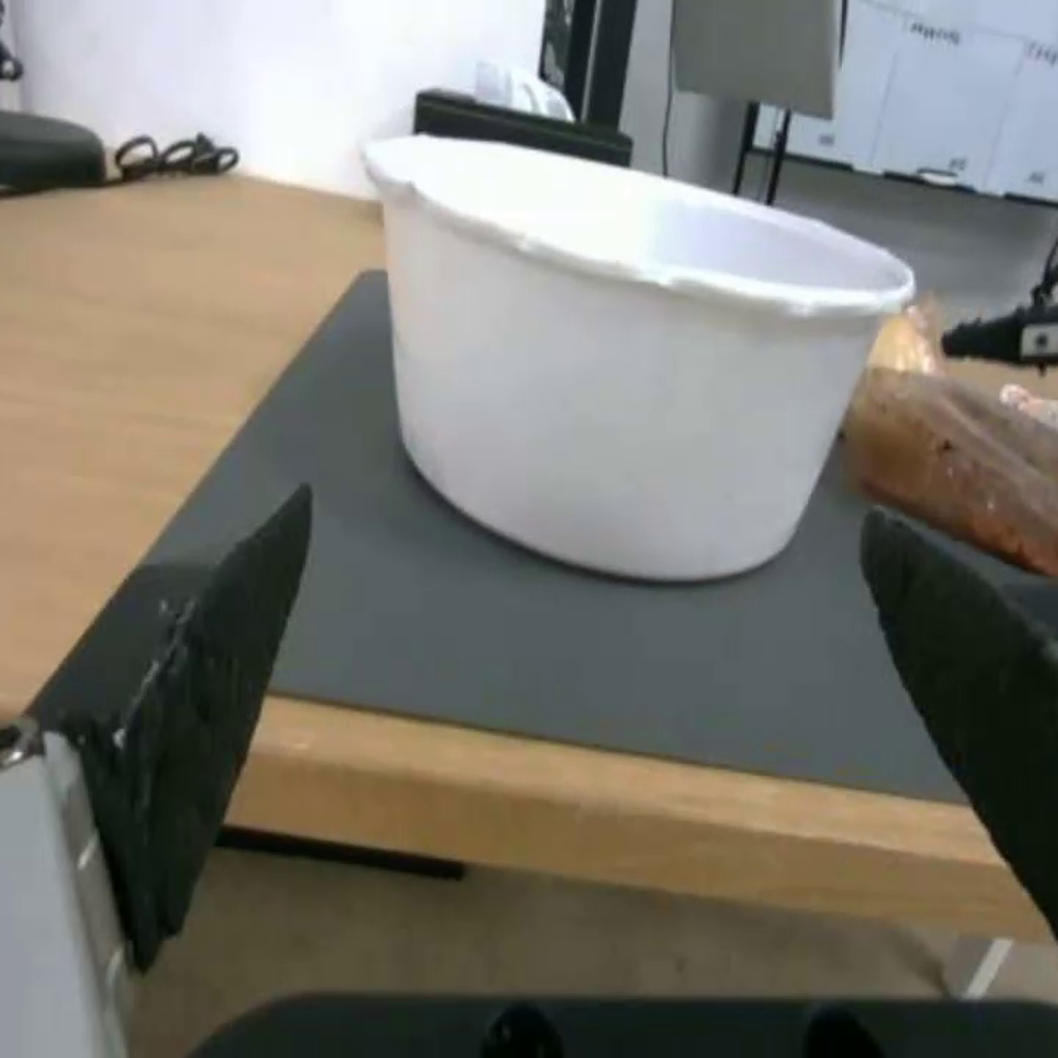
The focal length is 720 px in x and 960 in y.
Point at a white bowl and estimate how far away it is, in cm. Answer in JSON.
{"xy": [629, 354], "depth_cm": 22.7}
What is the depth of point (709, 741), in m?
0.22
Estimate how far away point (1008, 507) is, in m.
0.32
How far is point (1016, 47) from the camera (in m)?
2.53
